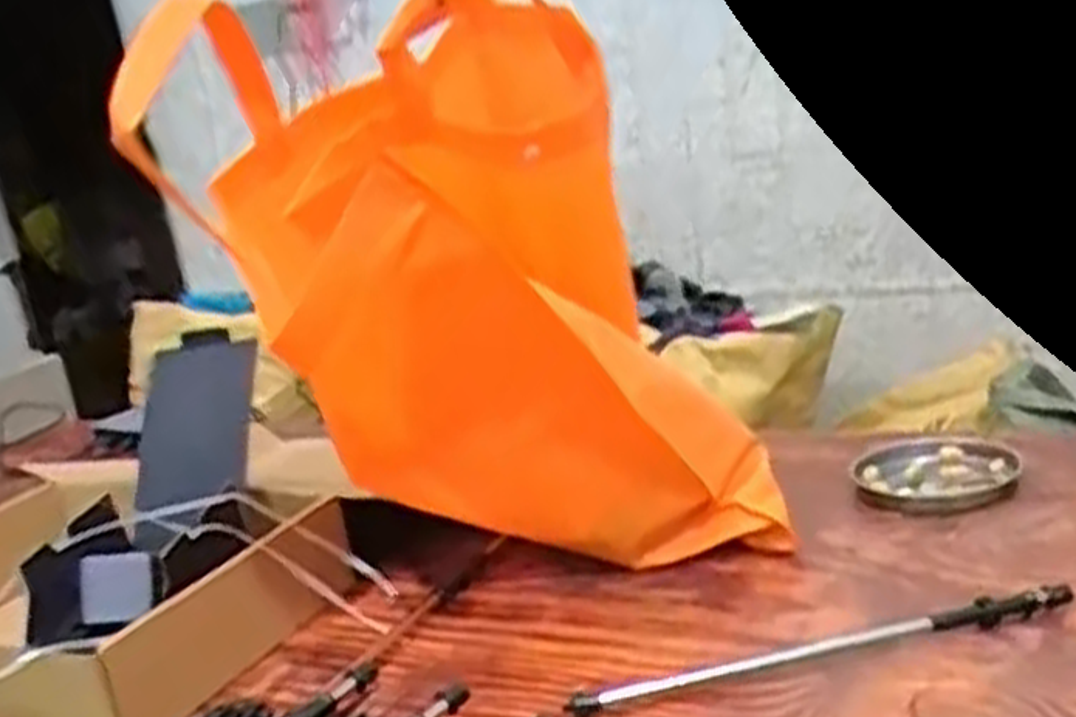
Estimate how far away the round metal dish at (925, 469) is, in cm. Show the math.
Opposite edges: (850, 477), (1023, 473)
Physical size ≈ 14.7 cm
Size in the image = √((1023 − 850)² + (477 − 473)²) = 173 px
Focal length ≈ 1240 px
Depth = focal length × physical size ÷ size in the image = 1240 × 14.7 ÷ 173 = 105.4 cm
